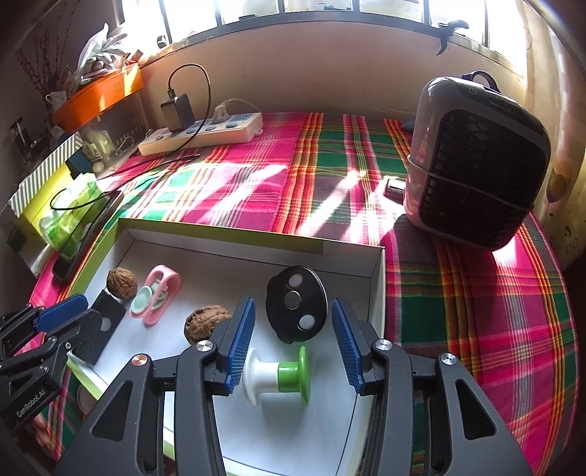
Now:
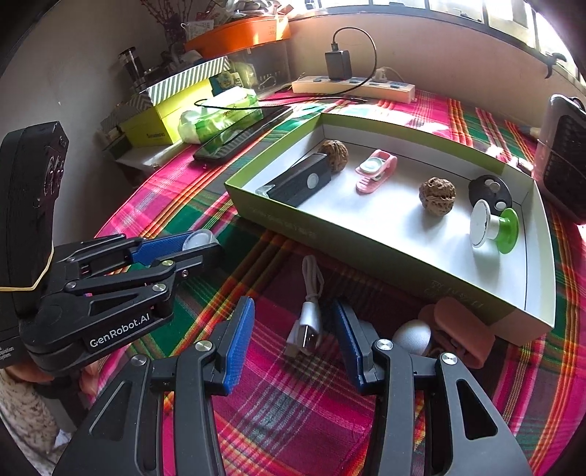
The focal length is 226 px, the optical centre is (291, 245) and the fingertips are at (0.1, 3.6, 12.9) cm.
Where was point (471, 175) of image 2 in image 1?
[284, 260]
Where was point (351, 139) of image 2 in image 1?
[151, 239]
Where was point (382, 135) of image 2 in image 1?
[171, 234]
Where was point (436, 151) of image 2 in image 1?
[230, 243]
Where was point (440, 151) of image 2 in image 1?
[234, 243]
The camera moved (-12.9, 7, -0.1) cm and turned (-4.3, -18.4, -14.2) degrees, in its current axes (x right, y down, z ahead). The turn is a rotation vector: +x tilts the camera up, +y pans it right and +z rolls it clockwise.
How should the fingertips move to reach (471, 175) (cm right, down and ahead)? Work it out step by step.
Match in image 1: (284, 260)
Lens distortion: too large to triangulate
Depth ~ 15.6 cm
Right of the camera ~ 17.2 cm
Down from the camera ~ -6.7 cm
Offset = (right, down, depth) - fingertips = (17.2, -6.7, 15.6) - (0.1, 3.6, 12.9) = (17.1, -10.3, 2.7) cm
Between the fingers? no
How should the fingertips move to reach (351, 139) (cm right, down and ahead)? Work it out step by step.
Match in image 1: (151, 239)
Lens distortion: too large to triangulate
Depth ~ 22.2 cm
Right of the camera ~ 6.6 cm
Down from the camera ~ -11.7 cm
Offset = (right, down, depth) - fingertips = (6.6, -11.7, 22.2) - (0.1, 3.6, 12.9) = (6.5, -15.3, 9.3) cm
Between the fingers? no
